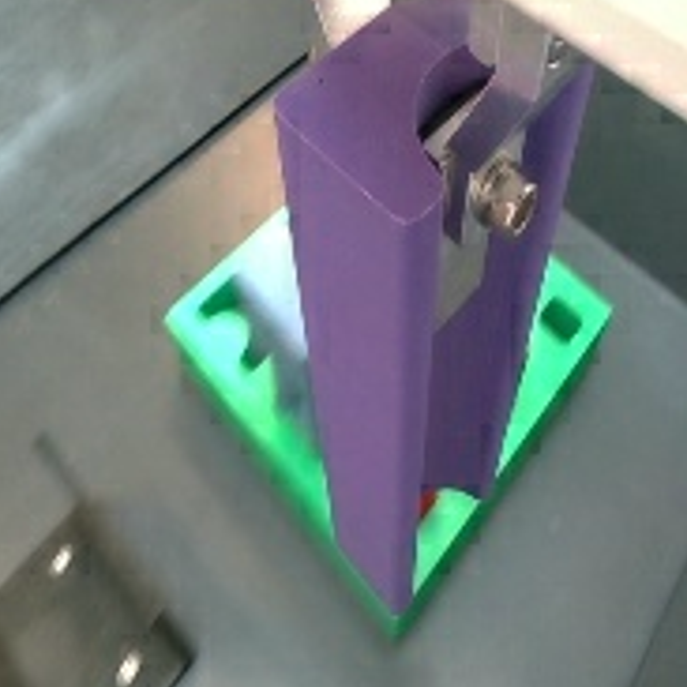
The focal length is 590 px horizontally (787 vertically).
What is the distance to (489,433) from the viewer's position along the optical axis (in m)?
0.195

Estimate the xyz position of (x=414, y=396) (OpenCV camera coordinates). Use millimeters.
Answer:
(16, 9, 126)

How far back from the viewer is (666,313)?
18.65 inches

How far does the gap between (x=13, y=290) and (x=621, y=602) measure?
1.652ft

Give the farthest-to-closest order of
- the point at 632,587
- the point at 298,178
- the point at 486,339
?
the point at 632,587
the point at 486,339
the point at 298,178

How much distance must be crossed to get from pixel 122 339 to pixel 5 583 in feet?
0.515

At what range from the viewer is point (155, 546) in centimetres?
40.5

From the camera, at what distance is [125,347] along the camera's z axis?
18.85 inches

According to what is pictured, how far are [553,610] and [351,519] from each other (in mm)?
247

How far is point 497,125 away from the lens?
107 mm

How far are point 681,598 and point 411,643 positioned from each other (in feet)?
0.582

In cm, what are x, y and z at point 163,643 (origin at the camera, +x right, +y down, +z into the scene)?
(-11.2, 14.1, 36.8)

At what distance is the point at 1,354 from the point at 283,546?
0.262m

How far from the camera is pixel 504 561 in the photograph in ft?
1.277

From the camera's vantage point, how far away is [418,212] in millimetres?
96

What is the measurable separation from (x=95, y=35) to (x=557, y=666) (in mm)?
532

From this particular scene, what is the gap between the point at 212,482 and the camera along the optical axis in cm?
42.4

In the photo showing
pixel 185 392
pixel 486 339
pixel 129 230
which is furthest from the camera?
pixel 129 230

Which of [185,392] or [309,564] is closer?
[309,564]

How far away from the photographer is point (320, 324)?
13.6 centimetres

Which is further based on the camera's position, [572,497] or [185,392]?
[185,392]

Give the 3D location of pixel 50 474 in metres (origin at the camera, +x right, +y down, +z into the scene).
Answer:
(-0.210, 0.071, 0.431)

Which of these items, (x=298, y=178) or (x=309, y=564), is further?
(x=309, y=564)
